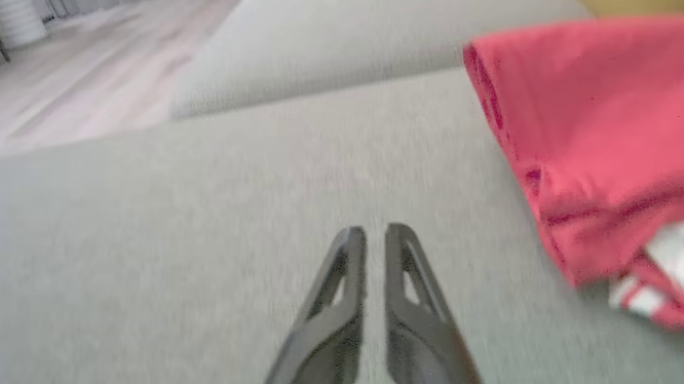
Q1. the spot at pixel column 98, row 23 further than 130 cm from cam
A1. Yes.

Q2. Tell me how far into the scene the spot at pixel column 293, row 194 sits, measured from the camera. (Unit: centimetres)
A2. 27.7 cm from the camera.

Q3. How far does the spot at pixel column 347, row 48 lie from the point of view of this shot? (Unit: centimetres)
A3. 60.1 cm, roughly.

Q4. Camera distance of the spot at pixel column 188, row 162? (Unit: centimetres)
A4. Maybe 34.6 cm.

Q5. What's the distance to the spot at pixel column 290, row 187 from the camera position? (Unit: centimetres)
A5. Roughly 28.6 cm from the viewpoint.

Q6. I wonder if the spot at pixel column 2, row 108 is further away from the camera than the spot at pixel column 84, row 250.
A6. Yes.

Q7. If I drew a straight line from the spot at pixel column 188, row 162 to the spot at pixel column 293, row 194, how long would it be? (Unit: centimetres)
A7. Around 10.4 cm.

